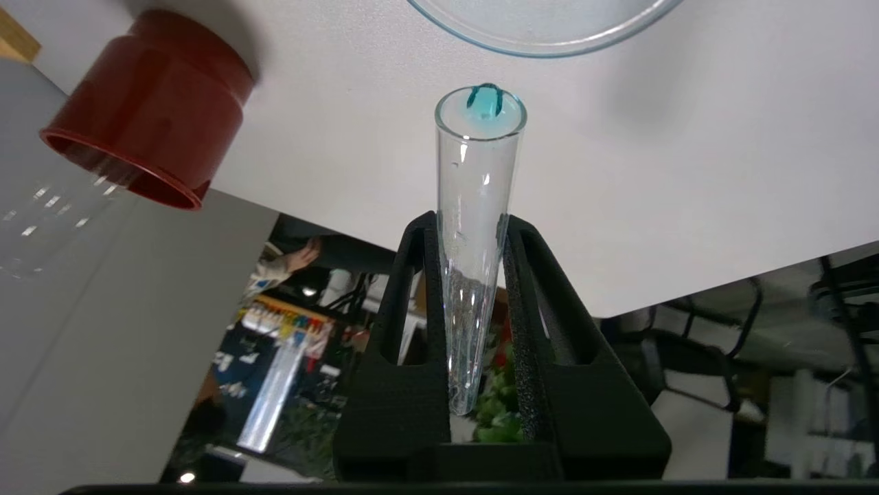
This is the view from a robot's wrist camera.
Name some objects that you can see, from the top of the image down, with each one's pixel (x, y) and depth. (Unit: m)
- dark red container: [165, 98]; 0.231 m
- black chair: [645, 355]; 1.850 m

